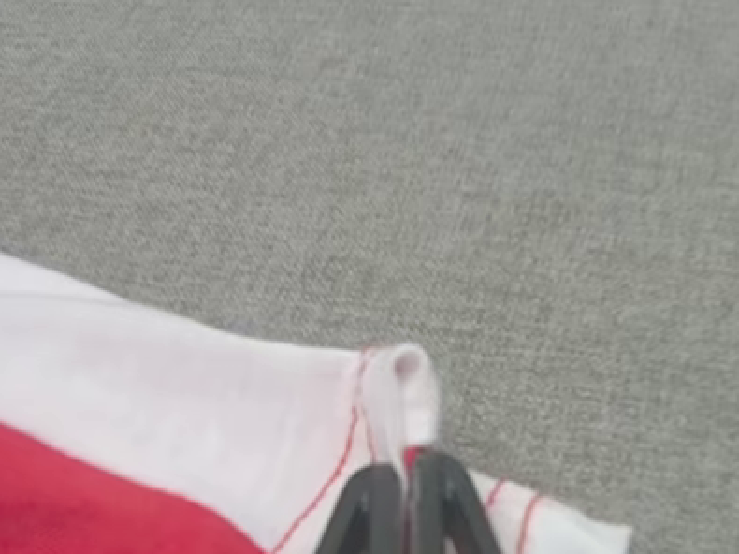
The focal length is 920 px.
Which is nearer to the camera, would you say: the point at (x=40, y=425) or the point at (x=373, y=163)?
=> In this photo, of the point at (x=40, y=425) and the point at (x=373, y=163), the one closer to the camera is the point at (x=40, y=425).
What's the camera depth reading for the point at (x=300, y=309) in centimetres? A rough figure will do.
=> The point at (x=300, y=309) sits 14 cm from the camera.
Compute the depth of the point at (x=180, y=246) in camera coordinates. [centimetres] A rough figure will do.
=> The range from the camera to the point at (x=180, y=246) is 15 cm.
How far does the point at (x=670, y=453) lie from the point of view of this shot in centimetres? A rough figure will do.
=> The depth of the point at (x=670, y=453) is 11 cm.
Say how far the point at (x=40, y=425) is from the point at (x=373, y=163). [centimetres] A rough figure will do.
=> Going straight from the point at (x=40, y=425) to the point at (x=373, y=163) covers 7 cm.
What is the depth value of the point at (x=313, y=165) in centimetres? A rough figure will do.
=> The estimated depth of the point at (x=313, y=165) from the camera is 16 cm.
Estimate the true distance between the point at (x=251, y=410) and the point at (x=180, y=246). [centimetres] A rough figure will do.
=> The distance separating the point at (x=251, y=410) and the point at (x=180, y=246) is roughly 4 cm.
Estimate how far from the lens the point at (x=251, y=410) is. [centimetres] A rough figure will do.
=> The estimated depth of the point at (x=251, y=410) from the camera is 12 cm.
